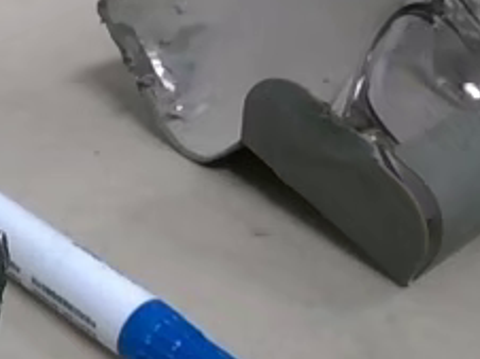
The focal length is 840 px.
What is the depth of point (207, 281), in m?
0.18
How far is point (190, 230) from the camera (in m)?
0.19
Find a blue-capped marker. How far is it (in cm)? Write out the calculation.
Location: (115, 311)
Endpoints: (50, 304), (87, 253)
Size in the image = √((87 - 50)² + (304 - 253)²) = 63 px
Real size ≈ 1.2 cm
Distance from the camera = focal length × real size / size in the image = 840 × 1.2 / 63 = 16.0 cm
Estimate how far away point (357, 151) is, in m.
0.17
